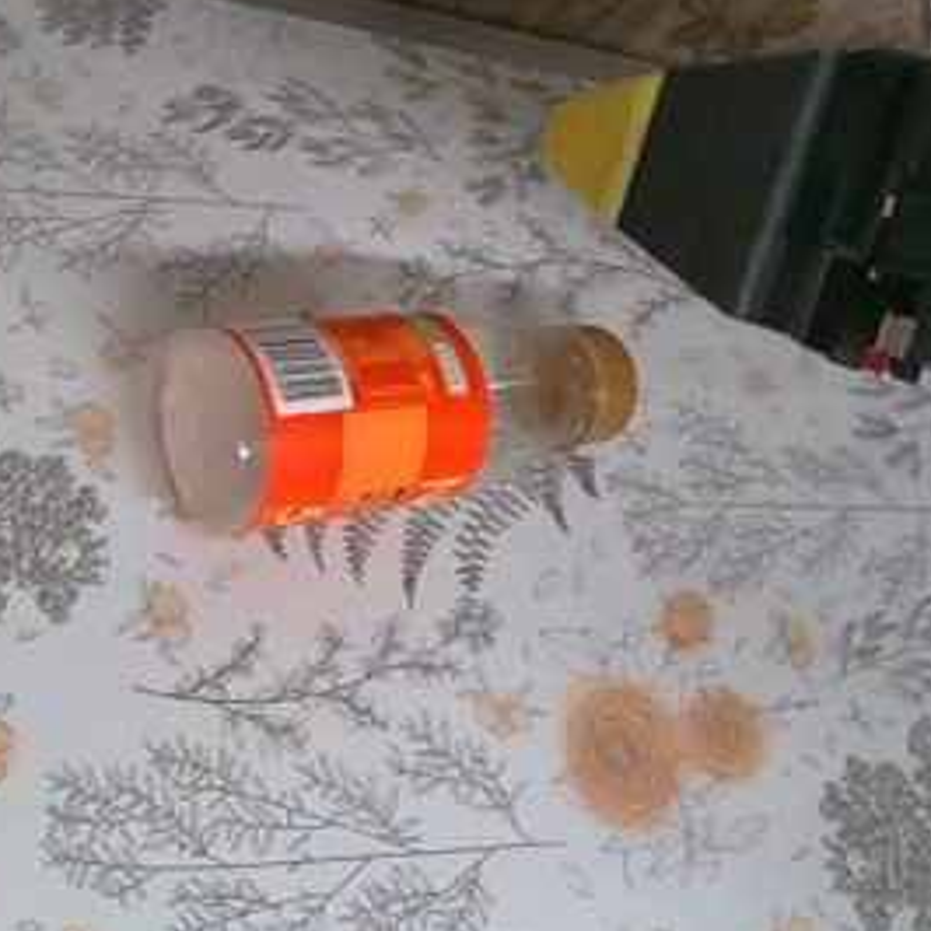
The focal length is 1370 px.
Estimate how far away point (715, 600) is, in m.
0.468
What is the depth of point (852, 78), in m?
0.279
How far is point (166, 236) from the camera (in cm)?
44.5
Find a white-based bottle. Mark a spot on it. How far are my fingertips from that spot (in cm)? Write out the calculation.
Where the fingertips would meet: pixel (325, 858), depth ≈ 9.4 cm
White-based bottle: pixel (292, 425), depth ≈ 35.8 cm
Forward = object depth - fingertip depth = 35.8 - 9.4 = 26.4 cm
Right of the fingertips ≈ -0.4 cm
Down from the fingertips ≈ -1.7 cm
Total distance = √(forward² + right² + down²) = √(26.4² + (-0.4)² + (-1.7)²) = 26.5 cm
